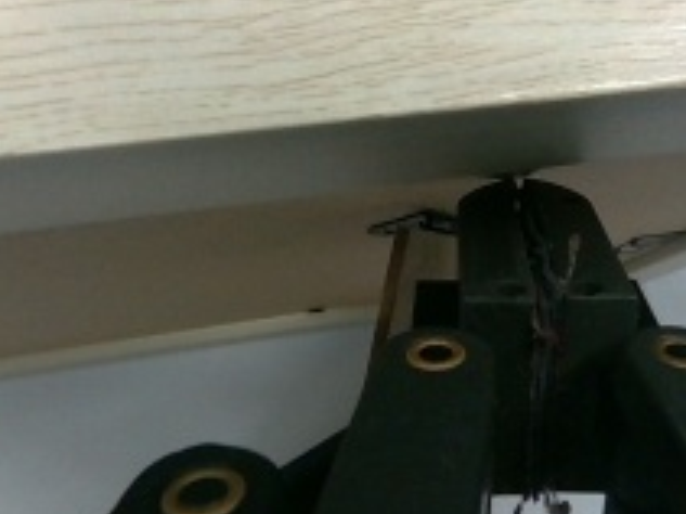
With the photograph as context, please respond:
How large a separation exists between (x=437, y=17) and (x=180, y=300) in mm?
152

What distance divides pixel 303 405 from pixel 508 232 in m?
0.158

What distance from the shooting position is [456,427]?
63 millimetres

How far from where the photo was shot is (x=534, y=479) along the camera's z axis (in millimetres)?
83

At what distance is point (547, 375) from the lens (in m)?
0.080

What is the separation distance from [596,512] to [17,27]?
0.203 metres

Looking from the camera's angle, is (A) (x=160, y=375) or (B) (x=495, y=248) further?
(A) (x=160, y=375)

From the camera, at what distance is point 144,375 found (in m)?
0.248

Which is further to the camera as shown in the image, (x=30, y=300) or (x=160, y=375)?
(x=160, y=375)

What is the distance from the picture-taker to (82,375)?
250 millimetres

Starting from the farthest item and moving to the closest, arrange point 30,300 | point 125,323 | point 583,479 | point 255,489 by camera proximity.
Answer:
point 125,323, point 30,300, point 583,479, point 255,489

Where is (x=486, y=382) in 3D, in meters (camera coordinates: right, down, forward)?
(0.014, 0.012, 0.068)

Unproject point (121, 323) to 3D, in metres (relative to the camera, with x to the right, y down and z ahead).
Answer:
(-0.065, 0.020, 0.227)

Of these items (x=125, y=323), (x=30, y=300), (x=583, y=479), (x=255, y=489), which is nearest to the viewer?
(x=255, y=489)

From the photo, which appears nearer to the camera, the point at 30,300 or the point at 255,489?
the point at 255,489

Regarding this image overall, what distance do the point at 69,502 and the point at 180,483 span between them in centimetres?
18.3

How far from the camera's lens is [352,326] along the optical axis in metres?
0.254

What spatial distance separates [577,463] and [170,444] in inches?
6.89

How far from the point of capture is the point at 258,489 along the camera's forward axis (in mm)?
63

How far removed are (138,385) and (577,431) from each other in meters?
0.191

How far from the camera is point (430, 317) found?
0.306 feet

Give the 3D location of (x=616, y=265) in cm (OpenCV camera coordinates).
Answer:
(3.3, 0.1, 8.3)

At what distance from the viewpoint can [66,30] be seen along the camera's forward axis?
7.3 centimetres
